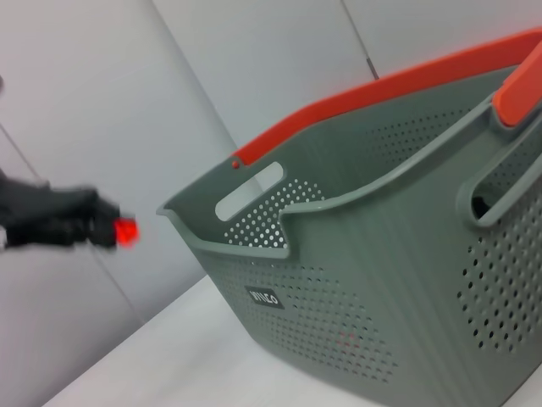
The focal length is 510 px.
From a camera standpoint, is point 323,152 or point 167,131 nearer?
point 323,152

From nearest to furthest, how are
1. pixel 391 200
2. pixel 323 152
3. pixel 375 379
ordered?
pixel 391 200 → pixel 375 379 → pixel 323 152

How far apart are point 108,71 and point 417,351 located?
2.170 feet

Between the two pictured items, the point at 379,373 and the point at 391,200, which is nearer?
the point at 391,200

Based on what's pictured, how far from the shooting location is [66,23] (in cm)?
76.9

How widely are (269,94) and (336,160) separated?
0.154 metres

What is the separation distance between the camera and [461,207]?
0.997 ft

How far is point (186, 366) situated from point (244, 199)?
358 millimetres

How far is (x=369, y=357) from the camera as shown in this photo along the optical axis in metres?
0.365

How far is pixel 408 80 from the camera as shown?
0.497m

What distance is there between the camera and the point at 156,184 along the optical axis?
2.802 ft

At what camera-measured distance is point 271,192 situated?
0.616 meters

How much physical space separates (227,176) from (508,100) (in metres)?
0.343

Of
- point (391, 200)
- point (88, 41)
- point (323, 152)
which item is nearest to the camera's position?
point (391, 200)

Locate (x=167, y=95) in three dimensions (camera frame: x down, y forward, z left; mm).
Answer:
(-179, 841, 179)

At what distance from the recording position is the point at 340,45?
0.558m

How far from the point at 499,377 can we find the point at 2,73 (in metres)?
0.738

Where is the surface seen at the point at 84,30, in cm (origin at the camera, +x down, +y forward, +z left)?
(-26.2, 78.0, 29.0)

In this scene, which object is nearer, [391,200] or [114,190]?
[391,200]

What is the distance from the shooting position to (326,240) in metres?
0.311

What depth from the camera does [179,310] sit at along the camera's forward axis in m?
0.780

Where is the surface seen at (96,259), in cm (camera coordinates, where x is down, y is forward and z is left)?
(8.9, 82.9, 28.8)

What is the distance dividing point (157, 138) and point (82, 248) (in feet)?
0.696
